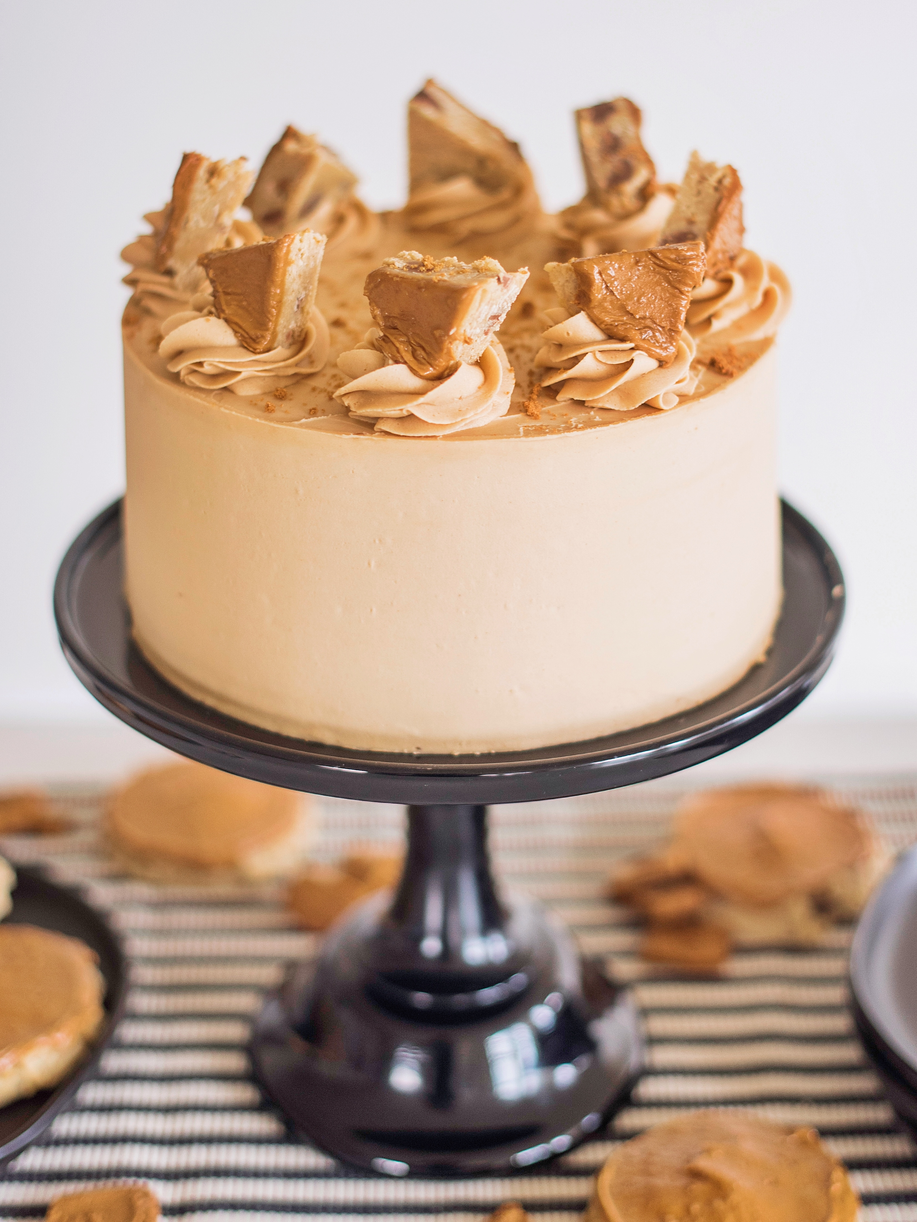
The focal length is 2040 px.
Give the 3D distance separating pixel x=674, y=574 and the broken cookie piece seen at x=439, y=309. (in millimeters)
103mm
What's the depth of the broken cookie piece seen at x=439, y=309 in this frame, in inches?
21.7in
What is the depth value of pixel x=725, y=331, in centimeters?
61.7cm
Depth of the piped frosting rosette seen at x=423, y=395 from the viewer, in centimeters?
55.5cm
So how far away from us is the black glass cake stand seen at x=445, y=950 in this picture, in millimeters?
700mm
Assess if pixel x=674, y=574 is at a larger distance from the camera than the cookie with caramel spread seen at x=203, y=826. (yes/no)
No
